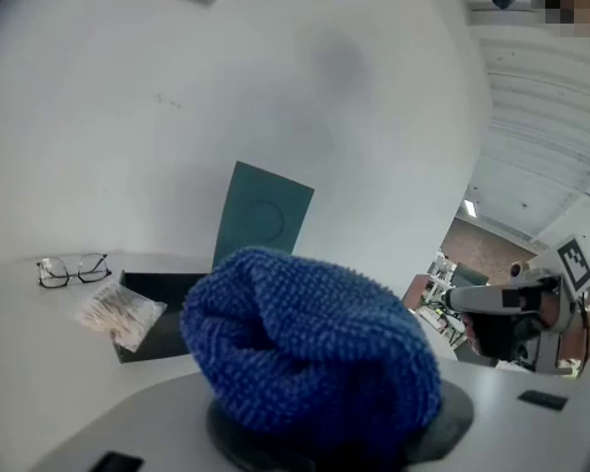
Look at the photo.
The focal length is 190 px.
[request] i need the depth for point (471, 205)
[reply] I'd estimate 295.4 centimeters.
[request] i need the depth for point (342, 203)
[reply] I'd estimate 59.4 centimeters.
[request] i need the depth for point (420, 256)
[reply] I'd estimate 112.6 centimeters.
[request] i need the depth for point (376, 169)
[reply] I'd estimate 60.9 centimeters.
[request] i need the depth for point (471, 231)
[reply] I'd estimate 354.9 centimeters.
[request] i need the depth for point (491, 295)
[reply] I'd estimate 11.6 centimeters.
